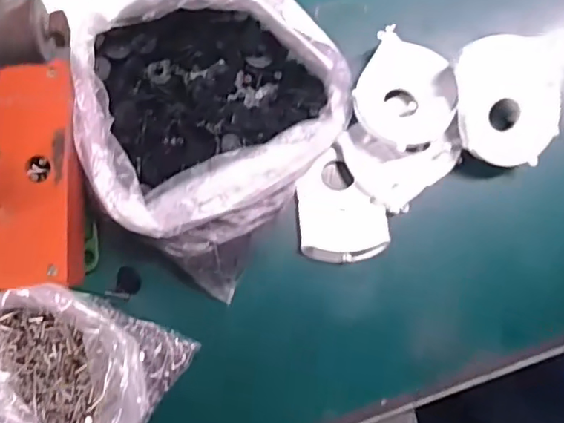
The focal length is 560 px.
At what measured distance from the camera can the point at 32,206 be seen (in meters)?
0.333

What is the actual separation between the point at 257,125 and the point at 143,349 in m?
0.177

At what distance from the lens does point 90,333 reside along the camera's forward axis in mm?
306

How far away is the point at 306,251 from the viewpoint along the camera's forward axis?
1.343ft

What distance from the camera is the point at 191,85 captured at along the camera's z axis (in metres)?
0.412

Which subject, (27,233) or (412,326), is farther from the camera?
(412,326)

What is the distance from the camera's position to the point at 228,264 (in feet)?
1.263

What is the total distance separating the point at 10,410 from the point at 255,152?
227 millimetres

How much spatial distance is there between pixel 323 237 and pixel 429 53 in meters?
0.149

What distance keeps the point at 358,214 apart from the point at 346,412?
0.452ft

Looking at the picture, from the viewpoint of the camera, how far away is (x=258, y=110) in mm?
415

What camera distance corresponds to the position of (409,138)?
1.364ft

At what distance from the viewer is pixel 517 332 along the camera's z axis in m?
0.427

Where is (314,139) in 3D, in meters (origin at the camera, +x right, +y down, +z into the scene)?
(0.018, -0.049, 0.392)

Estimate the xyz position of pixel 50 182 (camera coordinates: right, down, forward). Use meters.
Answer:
(-0.150, -0.018, 0.336)

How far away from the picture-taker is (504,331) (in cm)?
42.7

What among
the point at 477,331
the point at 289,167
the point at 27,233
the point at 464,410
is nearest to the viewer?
the point at 27,233

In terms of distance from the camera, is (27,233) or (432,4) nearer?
(27,233)

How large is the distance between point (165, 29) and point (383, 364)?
0.286 metres

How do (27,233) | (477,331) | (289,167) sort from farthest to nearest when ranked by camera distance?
1. (477,331)
2. (289,167)
3. (27,233)

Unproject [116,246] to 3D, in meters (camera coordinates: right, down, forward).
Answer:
(-0.127, 0.027, 0.406)

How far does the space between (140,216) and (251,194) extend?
0.249ft

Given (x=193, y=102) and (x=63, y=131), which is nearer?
(x=63, y=131)
